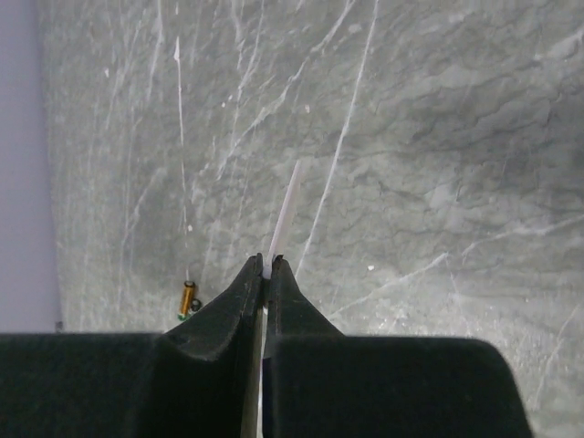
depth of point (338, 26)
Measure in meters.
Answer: Approximately 0.231 meters.
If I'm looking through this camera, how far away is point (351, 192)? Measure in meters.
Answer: Approximately 0.235 meters.
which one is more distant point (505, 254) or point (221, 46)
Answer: Point (221, 46).
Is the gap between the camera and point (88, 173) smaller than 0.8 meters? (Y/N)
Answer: Y.
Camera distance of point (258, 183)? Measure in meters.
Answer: Approximately 0.296 meters.
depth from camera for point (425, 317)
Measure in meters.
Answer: Approximately 0.209 meters.
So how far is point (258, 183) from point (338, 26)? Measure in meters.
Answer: Approximately 0.120 meters.
